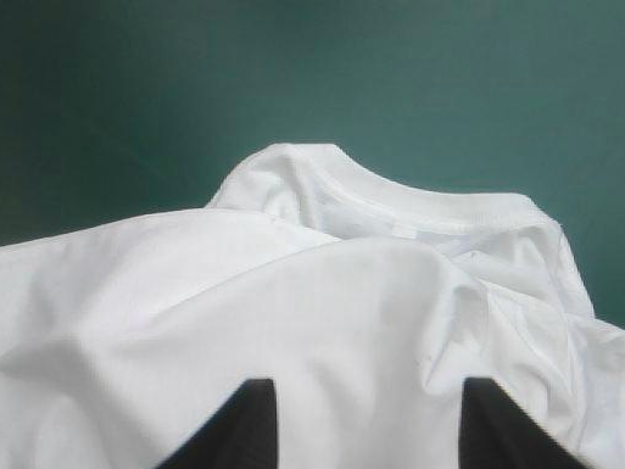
Question: How far is the T-shirt located at (361, 289) displaced sideways from the gripper fingers?
Answer: 0.003 m left

Question: Determine if the end effector, advanced 0.3 m along its pointing direction, would still be short of the T-shirt located at (361, 289).
[a] Yes
[b] No
Answer: b

